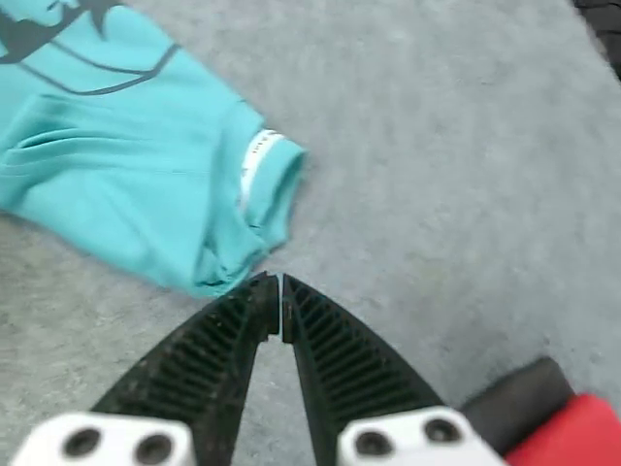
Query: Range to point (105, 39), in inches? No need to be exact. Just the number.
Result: 10
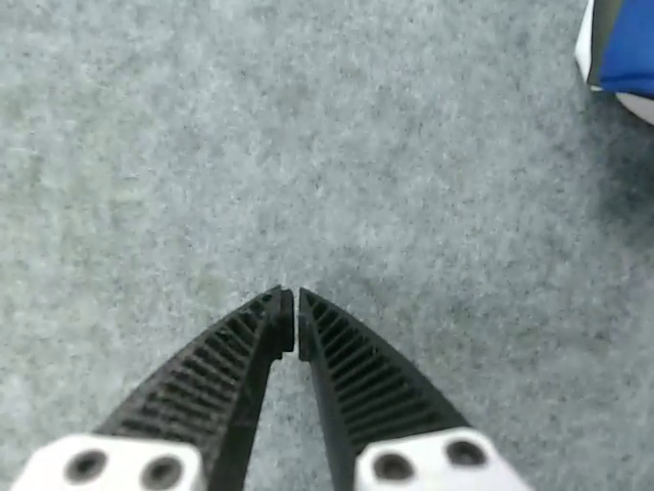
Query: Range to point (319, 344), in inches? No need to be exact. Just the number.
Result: 4
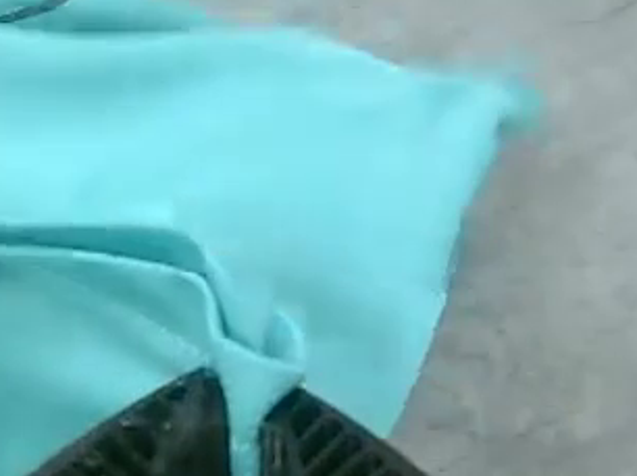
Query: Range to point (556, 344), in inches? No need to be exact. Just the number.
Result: 11
